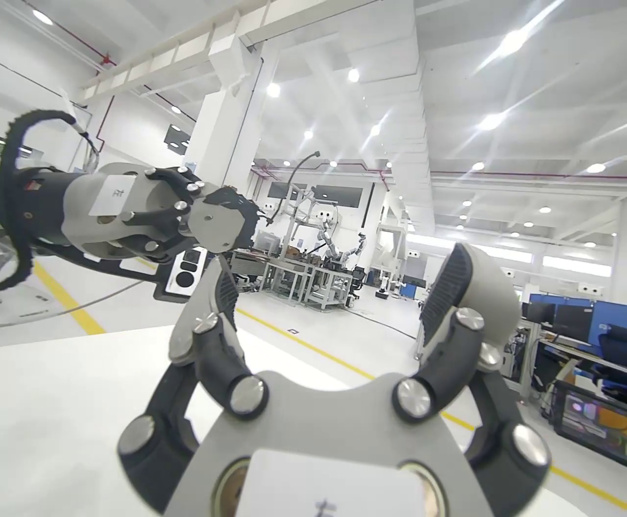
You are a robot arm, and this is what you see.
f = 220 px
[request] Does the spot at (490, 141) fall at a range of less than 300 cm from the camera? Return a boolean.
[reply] false
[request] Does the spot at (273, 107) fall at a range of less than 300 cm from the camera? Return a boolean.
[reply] false
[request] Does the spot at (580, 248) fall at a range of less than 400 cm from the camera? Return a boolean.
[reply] false
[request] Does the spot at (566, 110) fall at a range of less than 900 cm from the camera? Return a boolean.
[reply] true
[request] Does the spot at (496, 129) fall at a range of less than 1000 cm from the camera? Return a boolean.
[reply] true
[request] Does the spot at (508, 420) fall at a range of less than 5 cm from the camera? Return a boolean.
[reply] false
